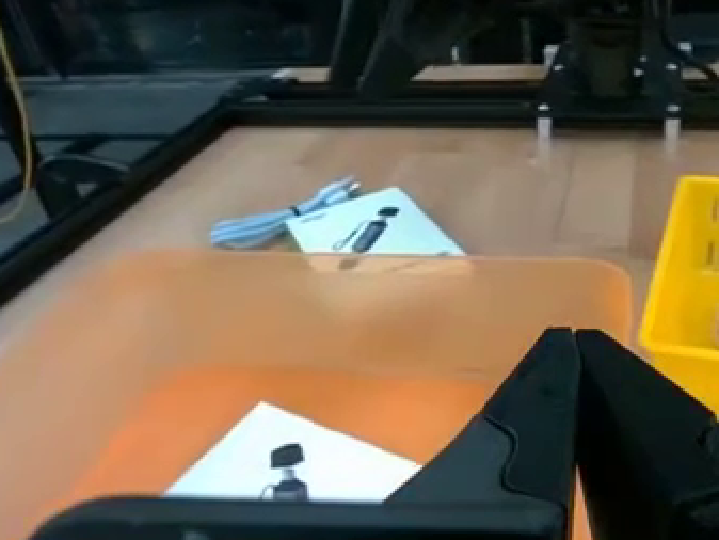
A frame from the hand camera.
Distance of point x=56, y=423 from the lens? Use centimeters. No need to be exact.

approx. 32cm

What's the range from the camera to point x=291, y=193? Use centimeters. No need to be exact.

approx. 55cm

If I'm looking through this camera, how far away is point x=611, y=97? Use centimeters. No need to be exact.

approx. 55cm

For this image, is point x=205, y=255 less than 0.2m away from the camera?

no

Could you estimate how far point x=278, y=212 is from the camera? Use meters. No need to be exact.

approx. 0.50m

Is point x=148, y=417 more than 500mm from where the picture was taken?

no

